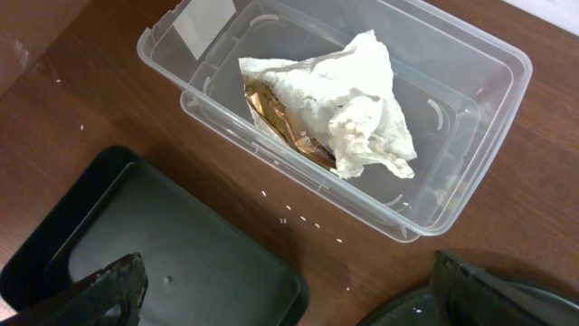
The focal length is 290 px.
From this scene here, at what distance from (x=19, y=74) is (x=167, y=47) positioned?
258 millimetres

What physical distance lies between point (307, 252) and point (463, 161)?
0.20 metres

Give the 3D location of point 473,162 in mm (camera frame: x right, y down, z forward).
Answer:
(159, -1, 253)

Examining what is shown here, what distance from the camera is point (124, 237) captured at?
336 mm

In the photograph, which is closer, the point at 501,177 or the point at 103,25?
the point at 501,177

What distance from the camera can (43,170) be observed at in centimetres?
36.2

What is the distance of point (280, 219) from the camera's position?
334mm

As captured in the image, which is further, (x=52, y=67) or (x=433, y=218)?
(x=52, y=67)

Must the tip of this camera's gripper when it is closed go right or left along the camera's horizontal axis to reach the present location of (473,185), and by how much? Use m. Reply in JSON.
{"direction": "right", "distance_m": 0.144}

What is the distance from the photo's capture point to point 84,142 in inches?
14.49

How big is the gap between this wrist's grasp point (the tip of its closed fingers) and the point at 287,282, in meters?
0.24

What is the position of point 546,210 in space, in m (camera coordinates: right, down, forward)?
(0.285, 0.052, 0.323)

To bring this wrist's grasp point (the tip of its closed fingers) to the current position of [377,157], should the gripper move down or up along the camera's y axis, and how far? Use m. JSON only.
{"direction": "up", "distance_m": 0.041}

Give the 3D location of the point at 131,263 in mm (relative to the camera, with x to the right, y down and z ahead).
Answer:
(-47, 30, 87)

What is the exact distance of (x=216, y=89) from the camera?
373 millimetres

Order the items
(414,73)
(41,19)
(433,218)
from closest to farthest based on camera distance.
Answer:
(433,218)
(414,73)
(41,19)

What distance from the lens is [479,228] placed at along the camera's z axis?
1.056 ft

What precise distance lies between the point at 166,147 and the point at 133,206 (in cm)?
8.0

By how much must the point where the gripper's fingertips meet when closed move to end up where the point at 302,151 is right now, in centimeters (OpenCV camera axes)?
(1.4, -4.6, 21.4)

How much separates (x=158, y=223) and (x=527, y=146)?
440 millimetres

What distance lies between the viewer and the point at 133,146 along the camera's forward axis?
14.32 inches

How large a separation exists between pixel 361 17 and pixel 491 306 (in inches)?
13.16

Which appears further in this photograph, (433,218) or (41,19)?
(41,19)

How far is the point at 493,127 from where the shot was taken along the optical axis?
0.26 meters

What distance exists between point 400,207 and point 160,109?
0.32 metres

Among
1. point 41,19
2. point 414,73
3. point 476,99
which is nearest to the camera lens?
point 476,99

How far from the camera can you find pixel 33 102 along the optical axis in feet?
1.26
